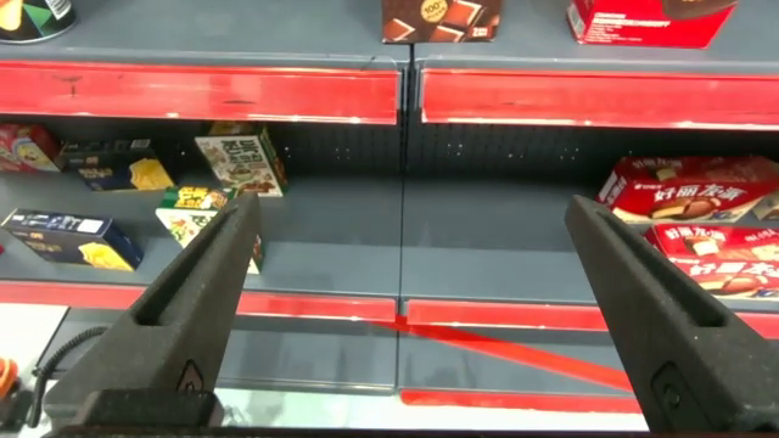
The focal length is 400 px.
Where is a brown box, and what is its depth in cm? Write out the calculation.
Position in the image: (420, 20)
Endpoints: (382, 21), (498, 21)
Apparent span = 498 − 382 = 116 px
Real span ≈ 9.1 cm
Depth = focal length × real span ÷ apparent span = 400 × 9.1 ÷ 116 = 31.4 cm
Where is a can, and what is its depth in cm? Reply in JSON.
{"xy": [33, 18], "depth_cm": 31.5}
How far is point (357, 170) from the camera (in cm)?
79.9
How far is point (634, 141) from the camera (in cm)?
71.9
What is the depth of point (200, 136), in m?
0.63
